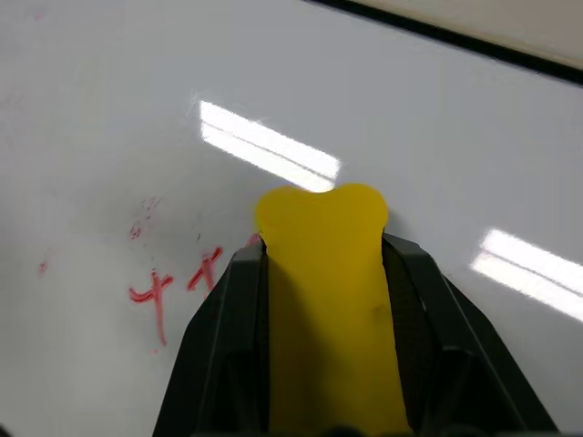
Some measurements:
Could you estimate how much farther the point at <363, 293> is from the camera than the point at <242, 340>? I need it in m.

0.023

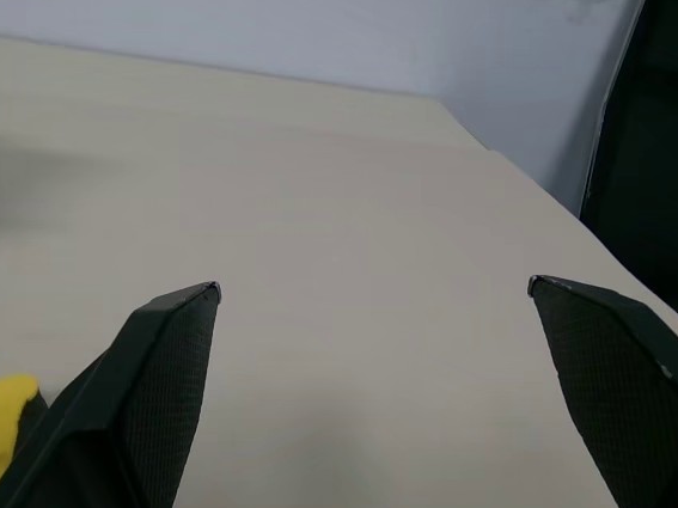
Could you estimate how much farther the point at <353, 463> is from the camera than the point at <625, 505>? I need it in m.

0.081

